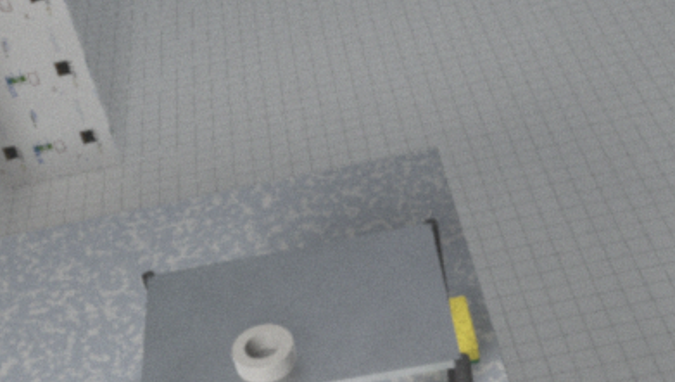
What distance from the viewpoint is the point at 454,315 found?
1392mm

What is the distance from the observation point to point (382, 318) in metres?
1.065

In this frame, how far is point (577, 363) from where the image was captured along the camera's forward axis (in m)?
2.285

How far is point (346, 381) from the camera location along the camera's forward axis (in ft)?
3.324

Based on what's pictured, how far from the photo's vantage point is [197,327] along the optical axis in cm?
109.8

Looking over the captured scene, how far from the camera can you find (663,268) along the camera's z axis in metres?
2.457

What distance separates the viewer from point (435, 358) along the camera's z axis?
3.325ft

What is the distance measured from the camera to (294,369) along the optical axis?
3.387 feet
